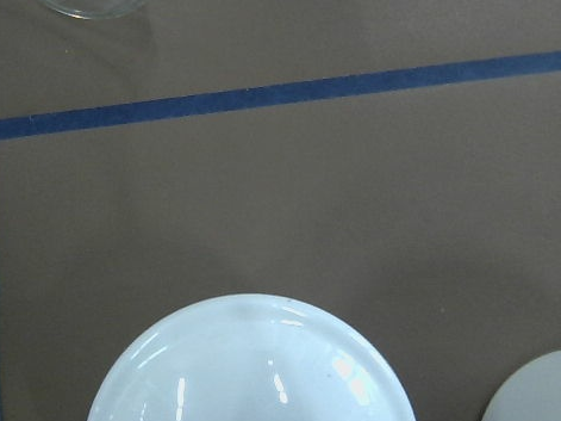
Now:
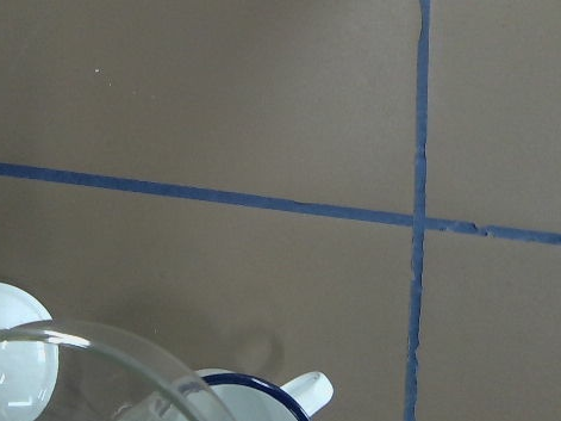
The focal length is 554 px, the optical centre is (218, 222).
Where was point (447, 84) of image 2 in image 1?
out of view
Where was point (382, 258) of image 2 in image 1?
out of view
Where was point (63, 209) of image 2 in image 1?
[240, 151]
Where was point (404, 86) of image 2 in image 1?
out of view
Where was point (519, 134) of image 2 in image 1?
out of view
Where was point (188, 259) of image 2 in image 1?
[460, 181]
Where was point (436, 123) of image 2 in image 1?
out of view
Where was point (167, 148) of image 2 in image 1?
[373, 15]
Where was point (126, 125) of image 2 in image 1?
out of view
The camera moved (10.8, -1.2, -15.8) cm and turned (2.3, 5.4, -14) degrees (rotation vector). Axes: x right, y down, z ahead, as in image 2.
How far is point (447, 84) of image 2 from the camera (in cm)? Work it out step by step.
Match in image 1: out of view, so can't triangulate
Depth by eye ≈ 46.6 cm
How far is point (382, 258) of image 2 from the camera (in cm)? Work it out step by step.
Match in image 1: out of view, so can't triangulate
Depth by eye ≈ 43.6 cm
